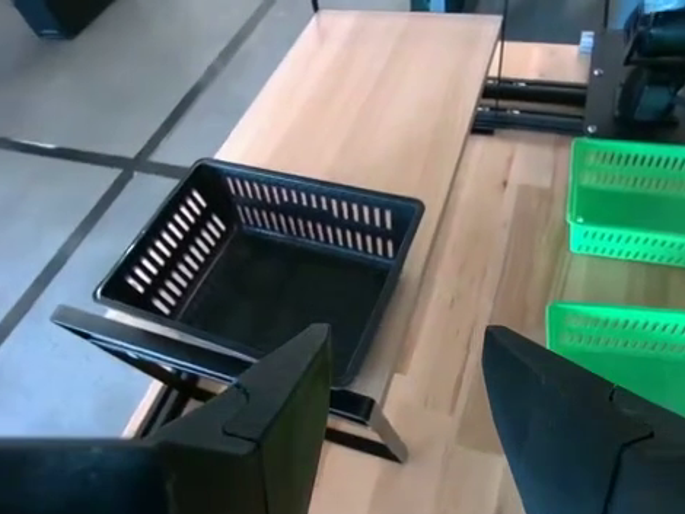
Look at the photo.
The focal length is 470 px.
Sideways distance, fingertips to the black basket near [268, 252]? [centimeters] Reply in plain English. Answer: For the black basket near [268, 252]: 8.1 cm to the left.
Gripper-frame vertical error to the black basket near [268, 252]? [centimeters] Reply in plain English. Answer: For the arm to point straight at the black basket near [268, 252], its up/down shift in the gripper's frame is 4.4 cm down.
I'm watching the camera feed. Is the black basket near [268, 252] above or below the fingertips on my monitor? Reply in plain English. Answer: The black basket near [268, 252] appears above the fingertips in the camera image.
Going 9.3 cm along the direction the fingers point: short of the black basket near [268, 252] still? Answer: yes
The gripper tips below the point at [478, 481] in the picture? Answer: No.
